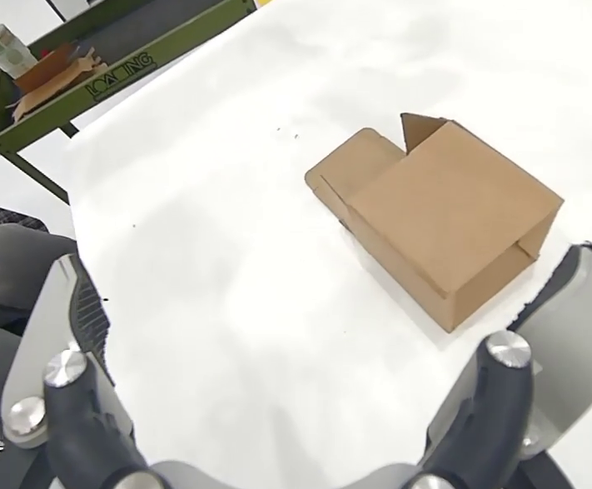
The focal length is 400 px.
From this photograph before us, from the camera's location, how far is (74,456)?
64mm

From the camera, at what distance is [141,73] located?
0.82 metres

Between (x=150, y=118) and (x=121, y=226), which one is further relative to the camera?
(x=150, y=118)

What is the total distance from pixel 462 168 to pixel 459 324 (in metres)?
0.11

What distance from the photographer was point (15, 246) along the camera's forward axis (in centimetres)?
61.4

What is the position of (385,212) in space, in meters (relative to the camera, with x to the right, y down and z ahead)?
(0.049, -0.018, 0.228)

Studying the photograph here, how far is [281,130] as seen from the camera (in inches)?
15.69

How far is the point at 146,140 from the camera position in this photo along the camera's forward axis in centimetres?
45.8

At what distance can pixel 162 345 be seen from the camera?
0.34m

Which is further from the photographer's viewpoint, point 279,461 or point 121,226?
point 121,226

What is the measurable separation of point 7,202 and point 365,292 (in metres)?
1.58

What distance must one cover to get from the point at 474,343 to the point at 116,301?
0.31 m

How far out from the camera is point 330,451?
0.26 m

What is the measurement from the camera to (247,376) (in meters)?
0.30

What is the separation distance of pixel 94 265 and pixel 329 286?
9.69 inches

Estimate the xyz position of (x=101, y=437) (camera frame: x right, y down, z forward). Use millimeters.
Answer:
(-34, 33, 68)

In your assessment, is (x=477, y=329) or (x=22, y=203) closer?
(x=477, y=329)

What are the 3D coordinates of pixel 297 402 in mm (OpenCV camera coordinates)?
(-2, 111, 284)

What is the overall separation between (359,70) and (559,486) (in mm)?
390

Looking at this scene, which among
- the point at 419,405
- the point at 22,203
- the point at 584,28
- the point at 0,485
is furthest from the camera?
the point at 22,203

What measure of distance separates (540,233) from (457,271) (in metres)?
0.06

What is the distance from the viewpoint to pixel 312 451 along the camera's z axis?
26.7 centimetres

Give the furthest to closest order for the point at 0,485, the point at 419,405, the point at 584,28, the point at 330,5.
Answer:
the point at 330,5, the point at 584,28, the point at 419,405, the point at 0,485
